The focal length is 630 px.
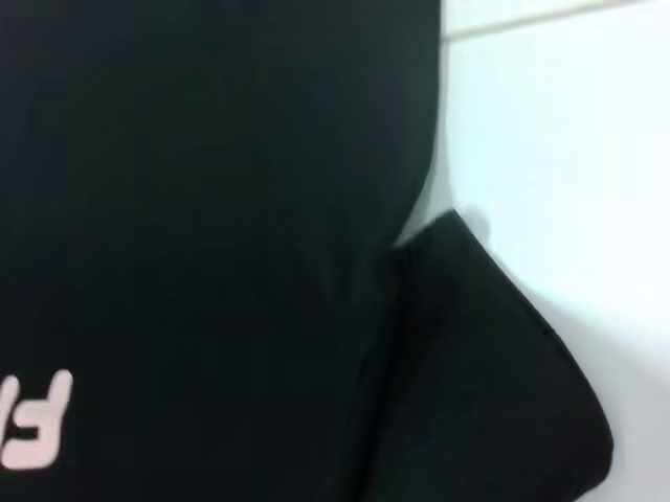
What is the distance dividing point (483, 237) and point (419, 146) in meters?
0.057

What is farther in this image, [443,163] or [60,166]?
[60,166]

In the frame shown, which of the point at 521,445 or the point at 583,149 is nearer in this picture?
the point at 521,445

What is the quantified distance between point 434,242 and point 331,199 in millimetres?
58

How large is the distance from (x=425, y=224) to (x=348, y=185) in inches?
1.79

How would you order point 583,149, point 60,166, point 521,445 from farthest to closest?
point 60,166
point 583,149
point 521,445

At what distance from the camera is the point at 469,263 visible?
254 millimetres

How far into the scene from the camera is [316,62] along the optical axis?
338mm

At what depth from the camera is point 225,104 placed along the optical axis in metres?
0.353

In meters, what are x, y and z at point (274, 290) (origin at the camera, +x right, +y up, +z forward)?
(-0.030, -0.017, 0.287)

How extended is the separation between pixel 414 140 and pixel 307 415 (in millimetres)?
131

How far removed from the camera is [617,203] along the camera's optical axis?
241 mm

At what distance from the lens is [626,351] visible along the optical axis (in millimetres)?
218

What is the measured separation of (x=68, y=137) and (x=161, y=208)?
4.12 inches

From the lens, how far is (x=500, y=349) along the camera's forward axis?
0.770 ft

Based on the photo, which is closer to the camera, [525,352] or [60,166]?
[525,352]

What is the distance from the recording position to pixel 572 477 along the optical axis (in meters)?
0.209

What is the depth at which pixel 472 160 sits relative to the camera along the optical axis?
10.83 inches

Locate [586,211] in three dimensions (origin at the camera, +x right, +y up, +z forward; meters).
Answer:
(0.094, 0.015, 0.245)

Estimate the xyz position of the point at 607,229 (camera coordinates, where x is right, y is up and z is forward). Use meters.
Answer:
(0.099, 0.008, 0.239)

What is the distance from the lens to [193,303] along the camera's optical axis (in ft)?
0.991

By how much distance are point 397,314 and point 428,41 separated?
14.2 cm

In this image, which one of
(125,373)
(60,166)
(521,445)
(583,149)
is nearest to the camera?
(521,445)
